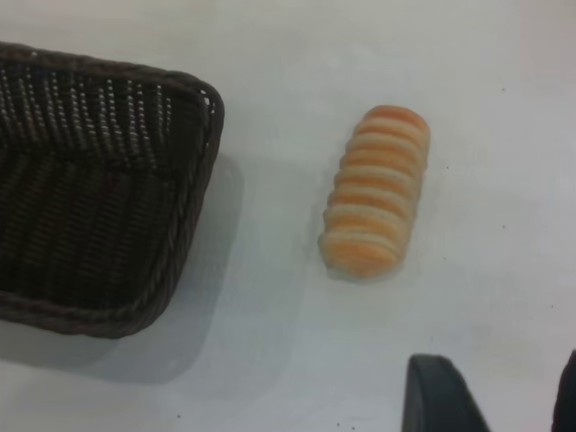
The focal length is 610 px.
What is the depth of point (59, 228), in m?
0.479
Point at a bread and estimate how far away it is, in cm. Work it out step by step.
Pixel: (369, 217)
Endpoints: (334, 179), (417, 202)
Span in the image = sqrt((417 - 334)**2 + (202 - 179)**2) = 86 px
Actual span ~ 6.3 cm
Distance from the camera = focal length * actual span / span in the image = 610 * 6.3 / 86 = 44.7 cm
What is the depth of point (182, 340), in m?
0.439
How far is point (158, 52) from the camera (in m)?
0.582
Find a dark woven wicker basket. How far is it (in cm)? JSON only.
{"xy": [78, 158], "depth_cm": 50.7}
